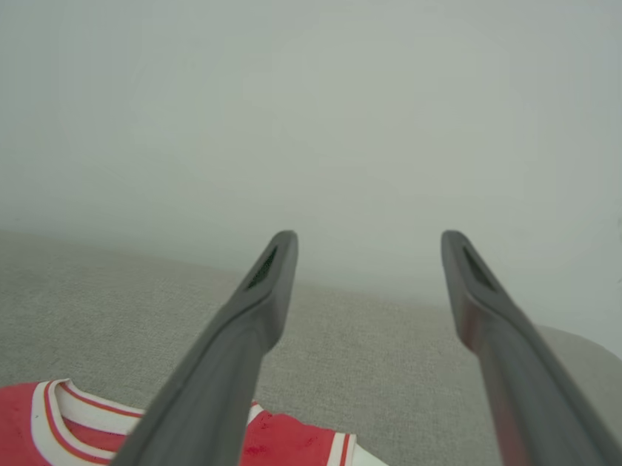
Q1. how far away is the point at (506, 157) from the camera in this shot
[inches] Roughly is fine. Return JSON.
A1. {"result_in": 20}

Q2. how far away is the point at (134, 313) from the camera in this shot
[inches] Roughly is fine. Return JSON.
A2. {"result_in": 16}

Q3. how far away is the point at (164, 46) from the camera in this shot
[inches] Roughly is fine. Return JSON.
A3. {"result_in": 23}

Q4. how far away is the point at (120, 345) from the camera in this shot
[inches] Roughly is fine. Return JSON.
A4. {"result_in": 14}

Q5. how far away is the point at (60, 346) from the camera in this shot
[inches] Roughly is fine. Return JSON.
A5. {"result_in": 14}

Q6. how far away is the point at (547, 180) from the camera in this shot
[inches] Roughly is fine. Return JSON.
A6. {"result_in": 20}

